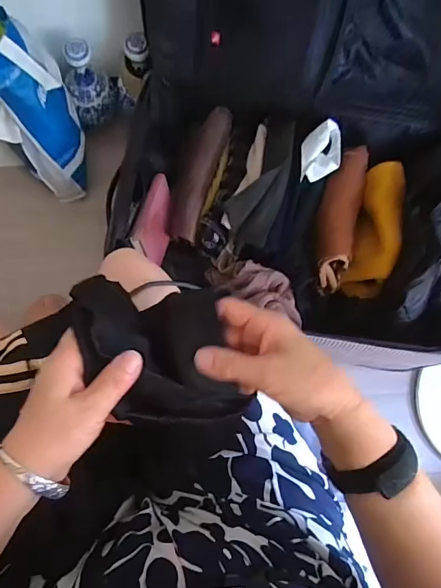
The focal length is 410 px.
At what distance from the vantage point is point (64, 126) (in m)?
0.963

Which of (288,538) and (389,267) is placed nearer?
(288,538)

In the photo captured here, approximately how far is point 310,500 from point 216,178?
717 mm

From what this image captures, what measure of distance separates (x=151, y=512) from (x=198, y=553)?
73mm

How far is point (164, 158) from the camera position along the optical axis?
1.019 metres

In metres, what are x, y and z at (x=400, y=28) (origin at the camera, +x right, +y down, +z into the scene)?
(0.297, -0.425, 0.856)

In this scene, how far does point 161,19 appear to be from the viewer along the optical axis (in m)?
0.868

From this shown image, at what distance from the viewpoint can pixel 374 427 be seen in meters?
0.298

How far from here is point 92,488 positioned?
1.205ft

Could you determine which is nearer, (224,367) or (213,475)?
(224,367)

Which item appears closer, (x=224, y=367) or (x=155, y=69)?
(x=224, y=367)

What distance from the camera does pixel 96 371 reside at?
298mm

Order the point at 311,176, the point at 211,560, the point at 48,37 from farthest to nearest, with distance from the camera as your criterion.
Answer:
the point at 48,37
the point at 311,176
the point at 211,560

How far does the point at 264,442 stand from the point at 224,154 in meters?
0.708

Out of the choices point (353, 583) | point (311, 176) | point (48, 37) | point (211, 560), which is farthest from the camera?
point (48, 37)

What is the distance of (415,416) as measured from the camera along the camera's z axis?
38.68 inches

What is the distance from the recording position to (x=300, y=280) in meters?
0.902

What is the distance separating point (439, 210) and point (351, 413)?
0.647 metres

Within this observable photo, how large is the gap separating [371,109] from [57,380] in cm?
86.5

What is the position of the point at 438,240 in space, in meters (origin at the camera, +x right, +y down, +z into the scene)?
(0.390, -0.081, 0.826)

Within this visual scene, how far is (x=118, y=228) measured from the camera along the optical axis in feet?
2.802

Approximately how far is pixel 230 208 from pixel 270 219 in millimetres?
86

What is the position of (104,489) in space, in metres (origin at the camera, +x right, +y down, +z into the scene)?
(-0.116, 0.195, 0.373)
